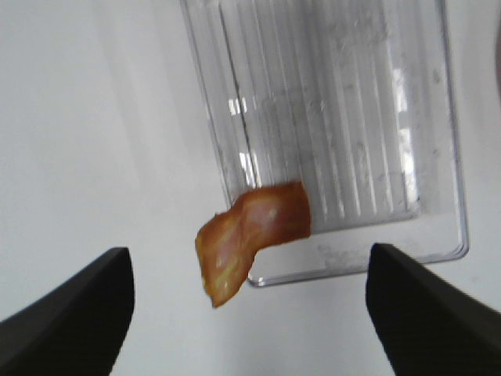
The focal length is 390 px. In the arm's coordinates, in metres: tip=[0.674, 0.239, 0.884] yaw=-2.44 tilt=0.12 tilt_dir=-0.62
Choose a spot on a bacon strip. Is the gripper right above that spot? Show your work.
Bacon strip: at (270, 215)
Where the gripper would land: (252, 163)
Error right in the image ≈ 0.014 m
Error up in the image ≈ -0.035 m
Image right, in the arm's axes = (cos(yaw), sin(yaw)) = (cos(-2.44), sin(-2.44)) = (-0.764, -0.645)
Image up, in the arm's axes = (-sin(yaw), cos(yaw)) = (0.645, -0.764)
Move = error right · image right + error up · image up = 0.014 · (-0.764, -0.645) + (-0.035) · (0.645, -0.764) = (-0.033, 0.018) m
Goal = tip + move = (0.674, 0.239) + (-0.033, 0.018) = (0.641, 0.257) m
Distance to move = √((-0.033)² + 0.018²) = 0.038 m
Lined up (within 0.02 m)? 0.038 ≥ 0.02, so no
